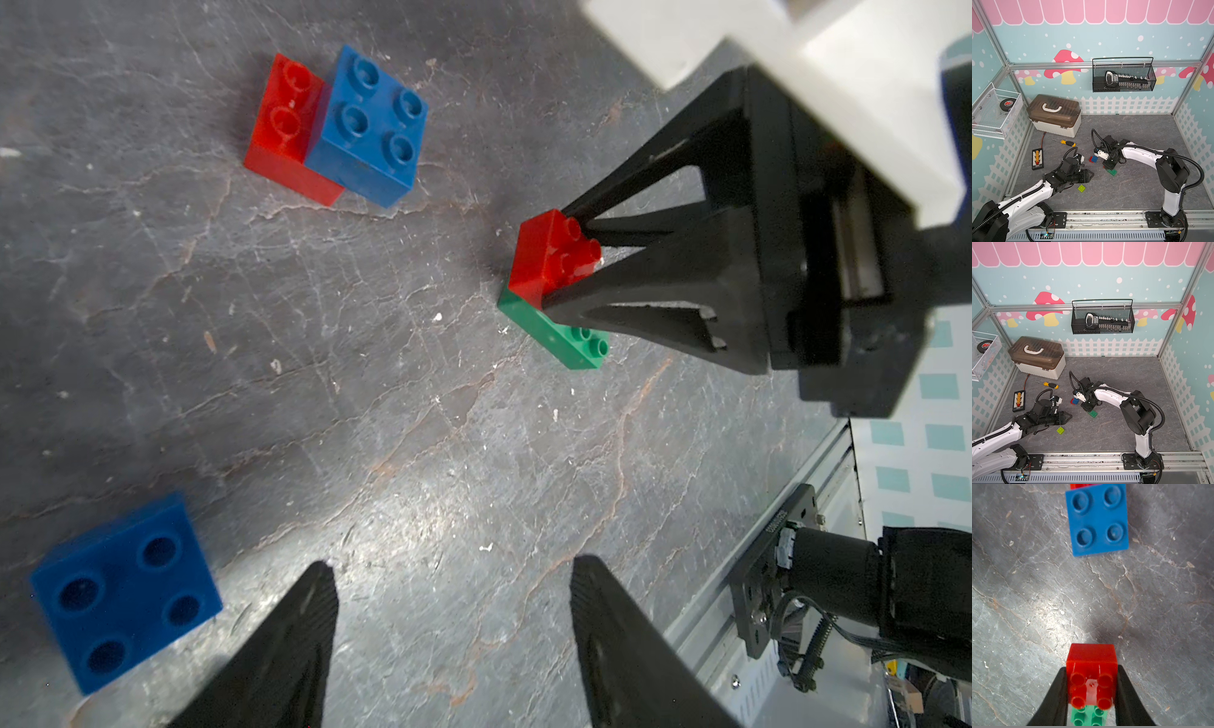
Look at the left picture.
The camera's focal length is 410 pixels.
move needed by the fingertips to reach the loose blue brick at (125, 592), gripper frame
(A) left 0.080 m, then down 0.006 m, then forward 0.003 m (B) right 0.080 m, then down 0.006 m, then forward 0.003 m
A
